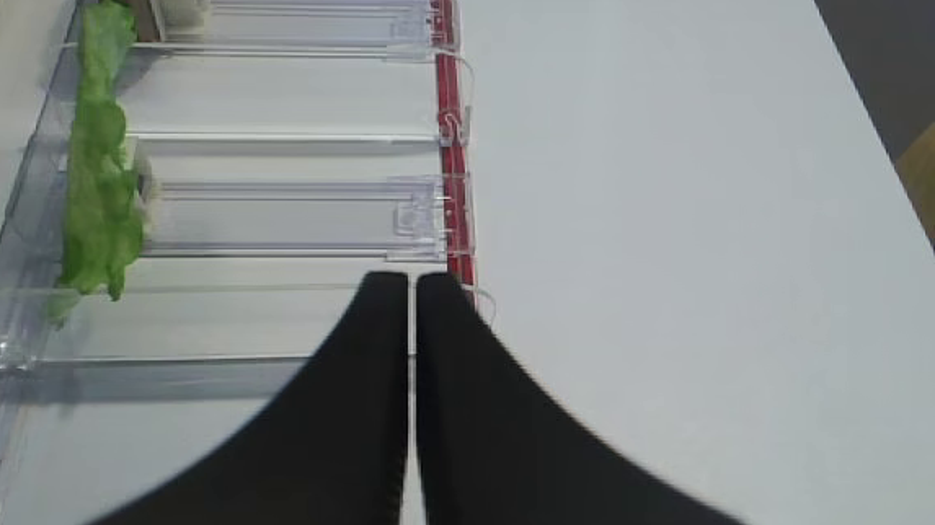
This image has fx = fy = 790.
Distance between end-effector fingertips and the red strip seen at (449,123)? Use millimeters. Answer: 256 mm
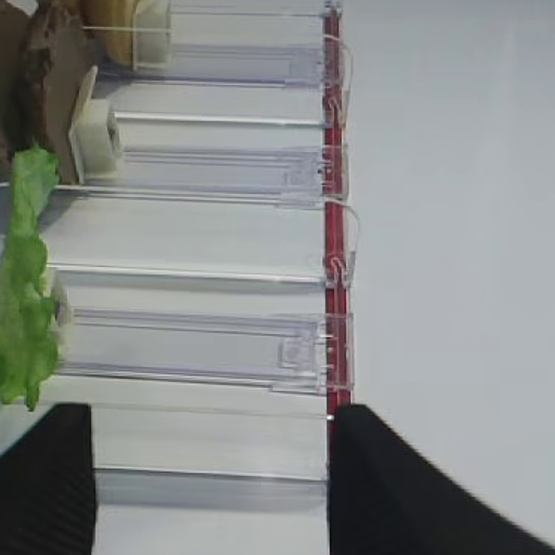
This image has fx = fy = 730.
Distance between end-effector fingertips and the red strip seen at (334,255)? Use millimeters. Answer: 262 mm
